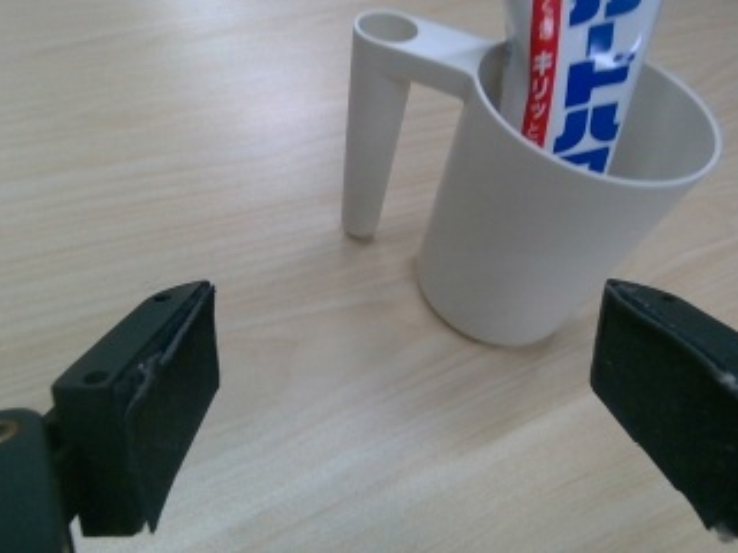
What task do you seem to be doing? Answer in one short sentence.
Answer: I seem to be reaching toward a white cup with a tube in it, perhaps to pick one of them up.
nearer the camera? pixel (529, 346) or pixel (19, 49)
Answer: pixel (529, 346)
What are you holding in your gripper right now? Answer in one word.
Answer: Nothing
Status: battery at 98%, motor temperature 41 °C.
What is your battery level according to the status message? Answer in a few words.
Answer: 98%
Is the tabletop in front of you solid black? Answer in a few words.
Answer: No, it's light wood-grain.
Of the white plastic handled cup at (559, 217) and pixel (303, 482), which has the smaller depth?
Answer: the white plastic handled cup at (559, 217)
